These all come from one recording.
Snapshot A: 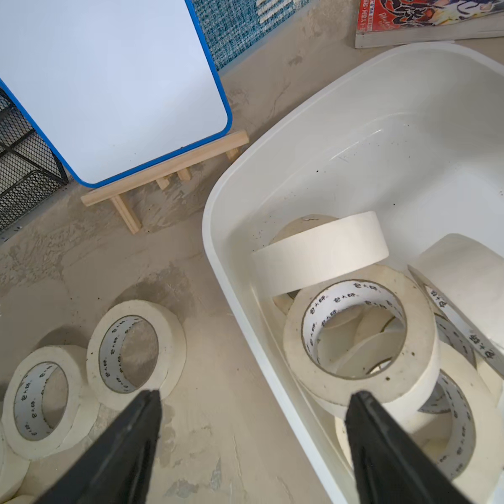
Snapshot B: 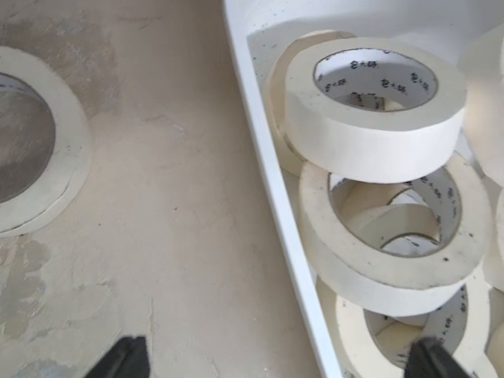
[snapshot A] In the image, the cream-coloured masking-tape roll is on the left.
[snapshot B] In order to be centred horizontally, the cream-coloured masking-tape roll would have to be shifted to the left.
